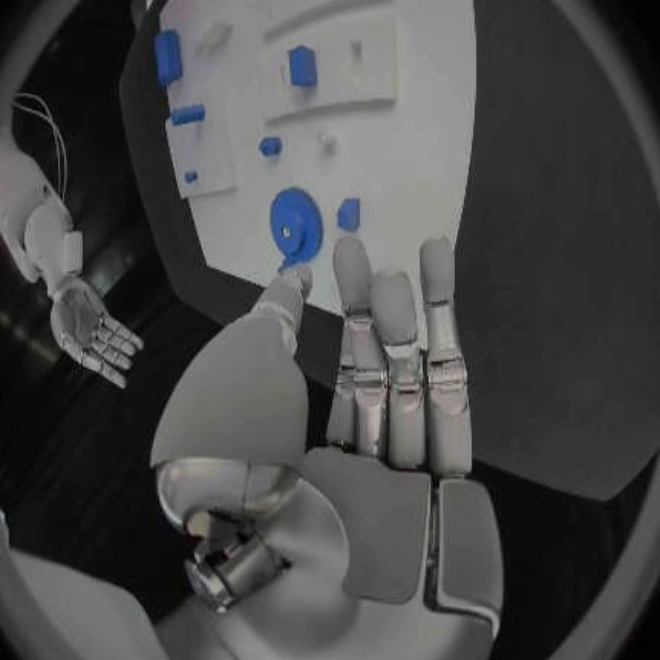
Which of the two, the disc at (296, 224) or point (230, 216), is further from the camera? Point (230, 216), I'd say.
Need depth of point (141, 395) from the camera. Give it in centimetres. The depth is 61.0 cm.
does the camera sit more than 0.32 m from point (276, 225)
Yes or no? no
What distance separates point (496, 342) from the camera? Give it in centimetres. Close to 16.4 cm.
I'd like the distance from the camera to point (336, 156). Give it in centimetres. Maybe 14.9 cm.
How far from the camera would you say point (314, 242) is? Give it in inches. 7.1 in, roughly.
